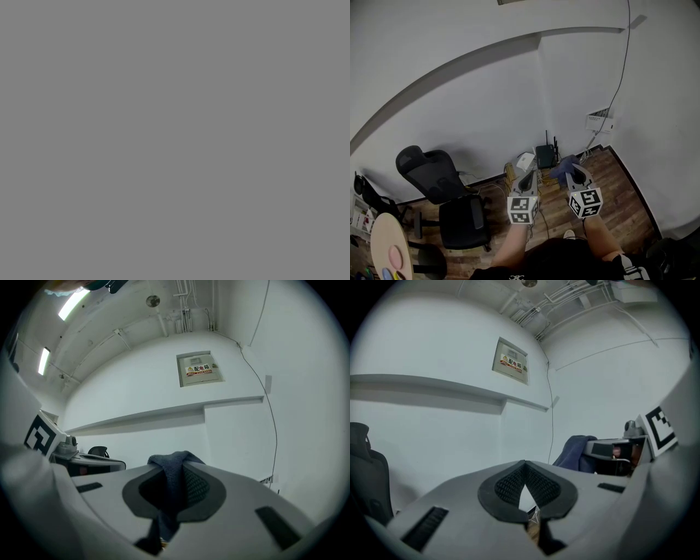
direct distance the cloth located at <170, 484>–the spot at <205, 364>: 112.6 cm
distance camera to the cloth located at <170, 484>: 7.5 cm
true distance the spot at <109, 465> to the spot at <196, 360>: 122.2 cm
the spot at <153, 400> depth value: 79.1 cm
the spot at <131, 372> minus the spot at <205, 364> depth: 16.4 cm
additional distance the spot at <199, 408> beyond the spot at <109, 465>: 71.9 cm
